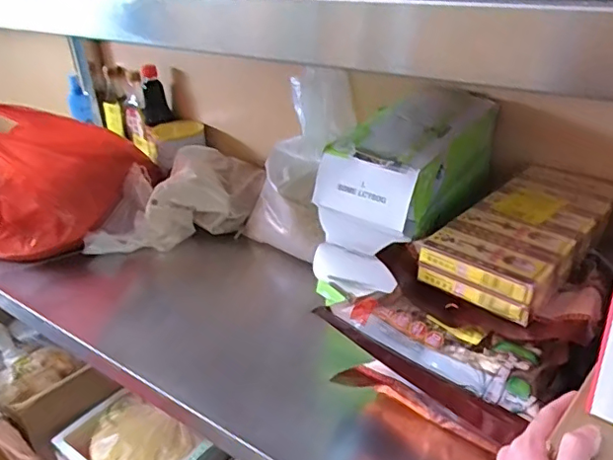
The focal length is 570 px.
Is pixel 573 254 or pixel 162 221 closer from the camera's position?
pixel 573 254

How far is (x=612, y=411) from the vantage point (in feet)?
1.235

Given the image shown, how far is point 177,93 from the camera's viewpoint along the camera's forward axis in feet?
3.772

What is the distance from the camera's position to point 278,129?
1194mm

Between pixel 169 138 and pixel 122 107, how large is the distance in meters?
0.150

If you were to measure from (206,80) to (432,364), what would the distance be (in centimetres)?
79.2

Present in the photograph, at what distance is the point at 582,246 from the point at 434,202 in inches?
6.43

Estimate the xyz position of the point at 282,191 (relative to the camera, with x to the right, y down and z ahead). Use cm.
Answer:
(-3.5, -5.7, 84.7)

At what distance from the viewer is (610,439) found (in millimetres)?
369

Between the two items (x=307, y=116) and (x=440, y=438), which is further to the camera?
(x=307, y=116)

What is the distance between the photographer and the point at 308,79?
0.817 m

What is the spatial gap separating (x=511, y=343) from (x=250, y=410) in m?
0.335

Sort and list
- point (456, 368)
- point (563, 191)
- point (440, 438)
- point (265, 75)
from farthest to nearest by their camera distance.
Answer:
1. point (265, 75)
2. point (563, 191)
3. point (440, 438)
4. point (456, 368)

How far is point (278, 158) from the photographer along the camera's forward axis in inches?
34.76

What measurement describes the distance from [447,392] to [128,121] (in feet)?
3.057

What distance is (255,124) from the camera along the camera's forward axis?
1.190 m

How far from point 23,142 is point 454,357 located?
2.497 ft

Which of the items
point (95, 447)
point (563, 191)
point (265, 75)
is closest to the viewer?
point (563, 191)

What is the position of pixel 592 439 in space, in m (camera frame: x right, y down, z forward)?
(0.189, 0.138, 0.364)

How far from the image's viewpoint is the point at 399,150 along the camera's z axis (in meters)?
0.626

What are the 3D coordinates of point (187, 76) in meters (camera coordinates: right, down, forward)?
(-0.235, -0.303, 1.130)

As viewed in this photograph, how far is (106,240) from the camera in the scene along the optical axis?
38.35 inches

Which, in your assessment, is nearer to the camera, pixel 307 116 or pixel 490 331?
pixel 490 331
